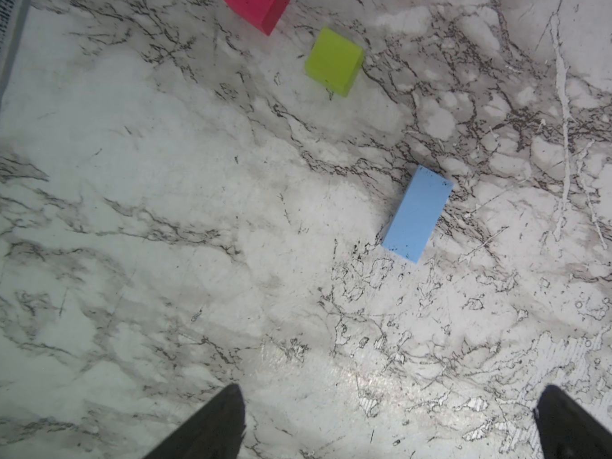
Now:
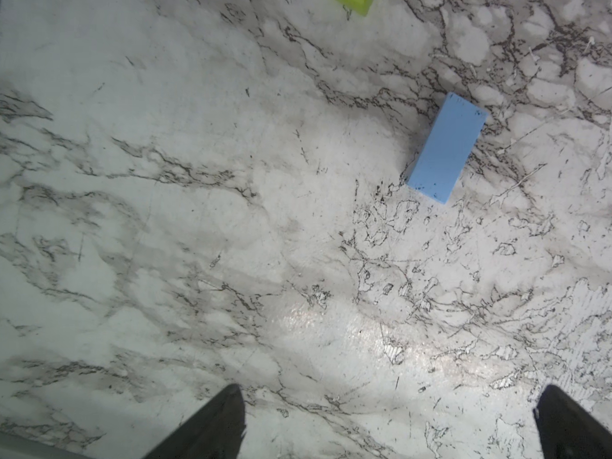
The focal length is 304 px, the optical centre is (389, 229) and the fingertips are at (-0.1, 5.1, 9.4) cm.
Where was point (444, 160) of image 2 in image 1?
[416, 223]
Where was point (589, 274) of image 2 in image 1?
[552, 327]
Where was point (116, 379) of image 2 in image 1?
[86, 436]
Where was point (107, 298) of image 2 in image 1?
[85, 353]
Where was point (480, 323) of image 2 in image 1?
[452, 375]
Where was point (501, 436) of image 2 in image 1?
out of view
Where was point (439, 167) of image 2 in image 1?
[411, 229]
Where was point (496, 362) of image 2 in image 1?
[468, 414]
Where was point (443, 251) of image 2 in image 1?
[416, 306]
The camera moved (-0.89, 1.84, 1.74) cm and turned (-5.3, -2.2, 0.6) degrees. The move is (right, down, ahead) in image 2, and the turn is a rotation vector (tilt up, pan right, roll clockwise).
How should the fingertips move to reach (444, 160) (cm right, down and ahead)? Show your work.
Match in image 1: (416, 223)
Lens distortion: small, but non-square pixels can throw off triangulation
Depth: about 19.5 cm
Right of the camera: about 3.5 cm
Down from the camera: about -4.2 cm
Offset = (right, down, depth) - fingertips = (3.5, -4.2, 19.5) - (-0.1, 5.1, 9.4) = (3.6, -9.3, 10.1) cm
Between the fingers? no
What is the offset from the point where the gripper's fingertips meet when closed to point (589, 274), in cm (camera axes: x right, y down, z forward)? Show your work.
Match in image 1: (552, 327)
Lens distortion: small
Corrected for the turn = (552, 327) rotated by (5.3, 2.2, -0.6) degrees = (564, 297)
Parallax in x = 564 - 589 = -25 px
Pixels from centre = 564 - 389 = 175 px
Depth = (focal length * move right - pixels from centre * move ahead) / parallax = (304 * (-0.89) - 175 * 1.74) / (-25) = (-270.56 - 304.5) / (-25) = -575.06 / (-25) = 23.0 cm
Right of the camera: about 15.1 cm
Down from the camera: about 3.1 cm
Offset = (right, down, depth) - fingertips = (15.1, 3.1, 23.0) - (-0.1, 5.1, 9.4) = (15.2, -2.0, 13.6) cm
Between the fingers? no
